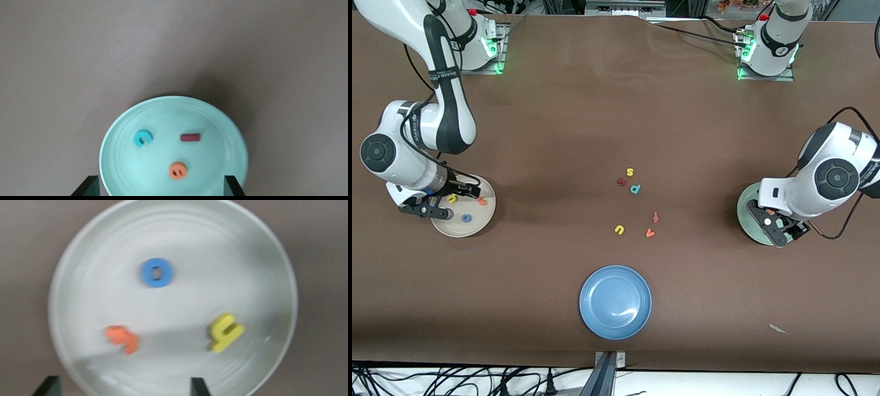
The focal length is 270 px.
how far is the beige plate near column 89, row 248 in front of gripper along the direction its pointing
Approximately 6.0 cm.

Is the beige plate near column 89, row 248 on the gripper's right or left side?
Left.

